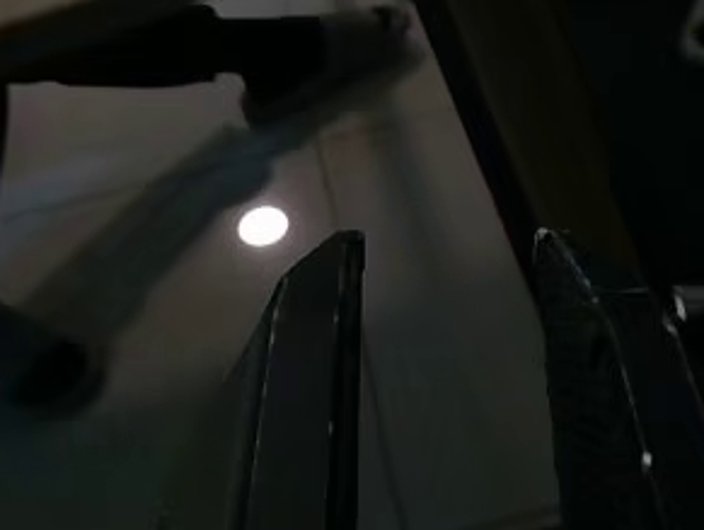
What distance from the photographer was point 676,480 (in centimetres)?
7.0

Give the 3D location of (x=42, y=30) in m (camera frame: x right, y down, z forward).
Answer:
(-0.094, -0.071, 0.290)

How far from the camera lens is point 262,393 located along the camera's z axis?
0.081m

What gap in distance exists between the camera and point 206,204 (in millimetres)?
1252

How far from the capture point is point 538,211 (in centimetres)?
56.3

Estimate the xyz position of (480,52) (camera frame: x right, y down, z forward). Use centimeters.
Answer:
(6.6, -11.0, 48.9)

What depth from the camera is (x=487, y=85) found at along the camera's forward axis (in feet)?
1.664

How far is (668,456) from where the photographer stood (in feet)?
0.238

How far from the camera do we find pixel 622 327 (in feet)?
0.289

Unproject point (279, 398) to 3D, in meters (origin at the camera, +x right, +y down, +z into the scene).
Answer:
(-0.006, 0.010, 0.079)

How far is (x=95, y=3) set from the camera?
29.0cm

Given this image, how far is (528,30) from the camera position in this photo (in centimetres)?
47.5

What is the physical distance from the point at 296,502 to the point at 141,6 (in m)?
0.244
